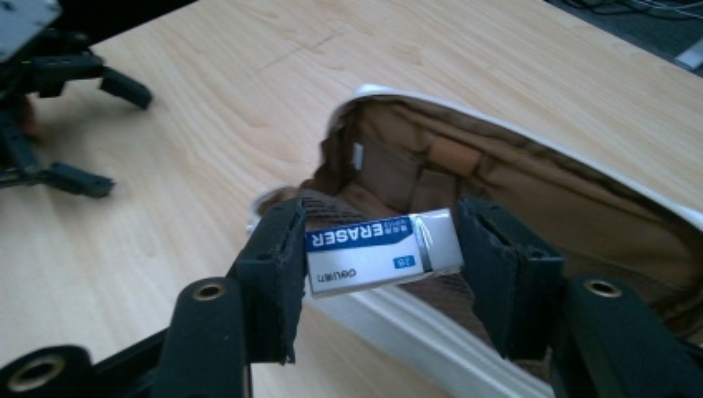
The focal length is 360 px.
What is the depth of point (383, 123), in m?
0.209
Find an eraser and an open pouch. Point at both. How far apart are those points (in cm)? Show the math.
Eraser: at (382, 249), depth ≈ 8.8 cm
Open pouch: at (533, 189), depth ≈ 18.5 cm
Offset across the image ≈ 8.8 cm
Depth offset = 18.5 - 8.8 = 9.7 cm
Distance = sqrt(offset across the image^2 + depth offset^2) = sqrt(8.8^2 + 9.7^2) = 13.1 cm
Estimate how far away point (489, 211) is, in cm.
8.7
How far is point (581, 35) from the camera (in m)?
0.373
